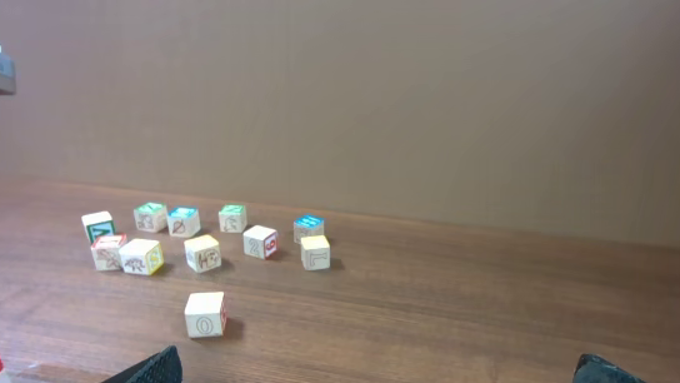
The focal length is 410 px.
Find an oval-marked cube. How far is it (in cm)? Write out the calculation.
Pixel: (140, 255)
Opposite edges: (141, 239), (141, 273)
Apparent size = 273 - 239 = 34 px
Actual size ≈ 3.8 cm
Distance from the camera = focal length * actual size / apparent size = 410 * 3.8 / 34 = 45.8 cm
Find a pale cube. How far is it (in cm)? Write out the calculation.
Pixel: (204, 312)
Opposite edges: (204, 294), (207, 336)
Apparent size = sqrt((207 - 204)^2 + (336 - 294)^2) = 42 px
Actual size ≈ 3.8 cm
Distance from the camera = focal length * actual size / apparent size = 410 * 3.8 / 42 = 37.1 cm
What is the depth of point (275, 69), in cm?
57.7
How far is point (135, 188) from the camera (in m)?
0.692
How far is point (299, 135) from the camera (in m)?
0.613
